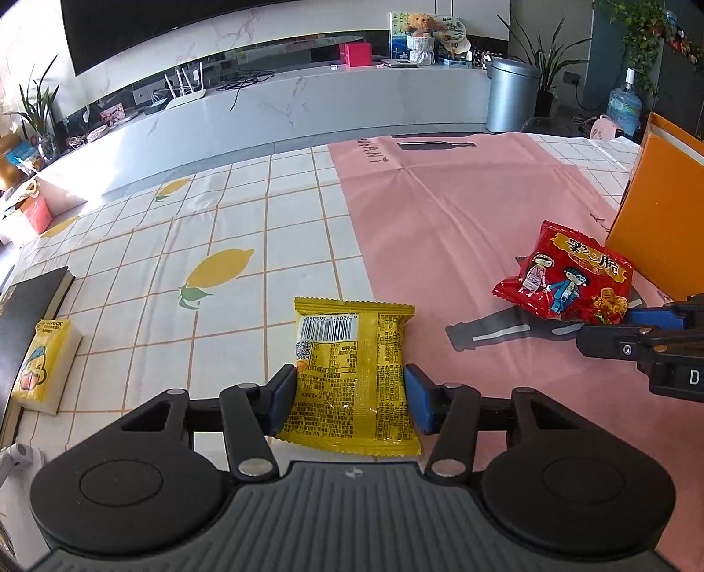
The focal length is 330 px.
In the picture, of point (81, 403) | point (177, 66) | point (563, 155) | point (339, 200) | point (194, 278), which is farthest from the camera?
point (177, 66)

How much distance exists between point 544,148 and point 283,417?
454 mm

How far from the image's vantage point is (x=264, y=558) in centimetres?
3.6

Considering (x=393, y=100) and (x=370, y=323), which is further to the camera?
(x=393, y=100)

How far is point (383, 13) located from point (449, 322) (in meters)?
1.771

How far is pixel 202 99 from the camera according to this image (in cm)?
117.8

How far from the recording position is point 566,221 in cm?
25.4

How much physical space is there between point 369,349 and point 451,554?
119 millimetres

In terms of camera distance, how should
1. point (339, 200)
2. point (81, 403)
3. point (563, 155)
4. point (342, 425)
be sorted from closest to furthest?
point (342, 425) → point (81, 403) → point (339, 200) → point (563, 155)

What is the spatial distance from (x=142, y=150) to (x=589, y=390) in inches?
70.05

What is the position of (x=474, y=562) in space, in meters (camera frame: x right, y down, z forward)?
(0.018, 0.041, 0.035)

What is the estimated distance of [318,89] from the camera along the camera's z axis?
128.4 centimetres

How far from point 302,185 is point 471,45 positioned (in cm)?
183.5

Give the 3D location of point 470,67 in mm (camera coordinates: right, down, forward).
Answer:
(602, -1166, 1322)

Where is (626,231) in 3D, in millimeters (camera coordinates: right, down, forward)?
(232, -53, 203)

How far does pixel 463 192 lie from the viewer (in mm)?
284

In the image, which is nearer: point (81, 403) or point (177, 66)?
point (81, 403)

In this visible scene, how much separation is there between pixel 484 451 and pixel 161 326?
8.46 inches

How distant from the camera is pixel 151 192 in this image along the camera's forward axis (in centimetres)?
34.4

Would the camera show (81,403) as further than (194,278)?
No

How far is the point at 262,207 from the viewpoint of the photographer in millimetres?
287

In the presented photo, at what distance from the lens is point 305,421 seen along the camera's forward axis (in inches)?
5.26

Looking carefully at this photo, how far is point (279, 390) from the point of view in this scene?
11.5cm
